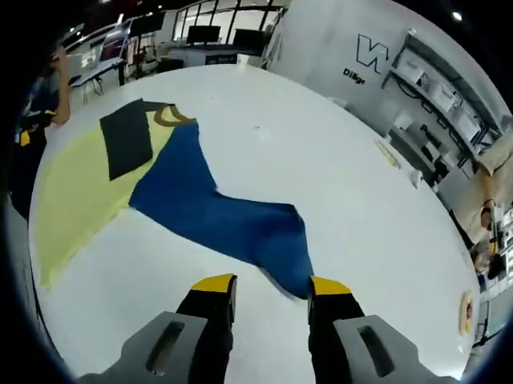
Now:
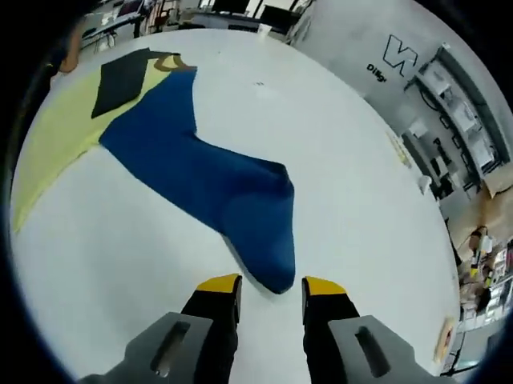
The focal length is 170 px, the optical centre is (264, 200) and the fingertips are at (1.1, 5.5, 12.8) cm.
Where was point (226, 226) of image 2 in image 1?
[261, 261]
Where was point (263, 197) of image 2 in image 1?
[283, 233]
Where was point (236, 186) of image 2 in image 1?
[261, 229]
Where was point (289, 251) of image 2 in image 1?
[308, 268]
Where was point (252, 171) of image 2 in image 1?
[270, 215]
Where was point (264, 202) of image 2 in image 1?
[284, 237]
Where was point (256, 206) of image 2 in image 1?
[279, 241]
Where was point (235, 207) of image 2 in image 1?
[264, 245]
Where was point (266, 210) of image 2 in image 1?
[288, 245]
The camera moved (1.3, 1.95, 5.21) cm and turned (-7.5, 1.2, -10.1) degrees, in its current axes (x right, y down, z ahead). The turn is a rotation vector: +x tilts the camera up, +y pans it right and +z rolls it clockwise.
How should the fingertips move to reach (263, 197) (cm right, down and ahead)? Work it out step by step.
Same point in image 1: (283, 233)
Lens distortion: too large to triangulate
Depth ≈ 15.2 cm
Right of the camera = (x - centre x) * depth / focal length = (263 - 264) * 15.2 / 170 = -0.1 cm
Down from the camera = (y - centre y) * depth / focal length = (197 - 200) * 15.2 / 170 = -0.3 cm
From the fingertips = (right, down, depth) - fingertips = (-0.1, -0.3, 15.2) - (1.1, 5.5, 12.8) = (-1.2, -5.8, 2.4) cm
Would closing now pinch that exact spot? no
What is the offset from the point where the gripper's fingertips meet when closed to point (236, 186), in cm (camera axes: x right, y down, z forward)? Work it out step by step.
Same point in image 1: (261, 229)
Lens distortion: small
Without the rotation = (261, 229) rotated by (7.5, -1.2, 10.1) degrees = (254, 205)
Shift in y = 205 - 186 = 19 px
Pixels from centre = 205 - 200 = 5 px
Depth = (focal length * move down - pixels from centre * move ahead) / shift = (170 * 1.95 - 5 * 5.21) / 19 = (331.5 - 26.05) / 19 = 305.45 / 19 = 16.1 cm
Right of the camera ≈ -2.8 cm
Down from the camera ≈ -1.3 cm
From the fingertips = (right, down, depth) - fingertips = (-2.8, -1.3, 16.1) - (1.1, 5.5, 12.8) = (-3.9, -6.8, 3.3) cm
Would closing now pinch that exact spot? no
